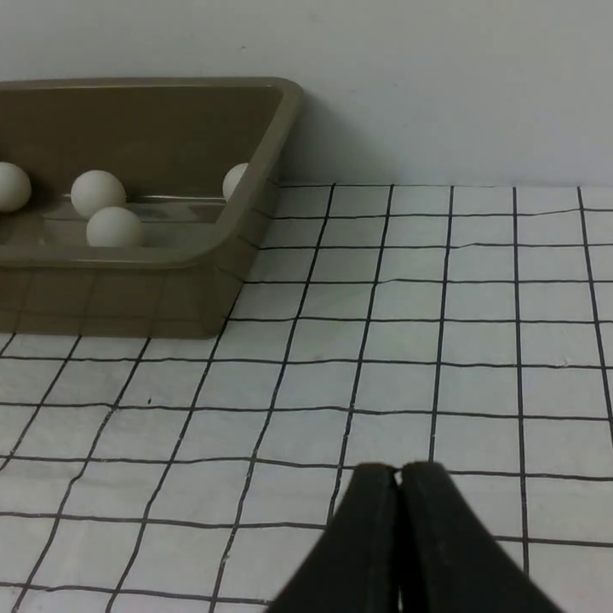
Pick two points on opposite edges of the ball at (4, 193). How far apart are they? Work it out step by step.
True span: about 4.0 cm
Edge pixels: (4, 162), (4, 212)
Span in pixels = 212 - 162 = 50 px
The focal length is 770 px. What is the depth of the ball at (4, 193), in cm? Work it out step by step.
Depth = focal length * true span / span in pixels = 770 * 4.0 / 50 = 61.6 cm
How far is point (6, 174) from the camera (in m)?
0.62
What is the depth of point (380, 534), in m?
0.09
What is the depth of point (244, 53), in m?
0.57
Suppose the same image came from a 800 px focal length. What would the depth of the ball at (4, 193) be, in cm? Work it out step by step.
Depth = focal length * true span / span in pixels = 800 * 4.0 / 50 = 64.0 cm
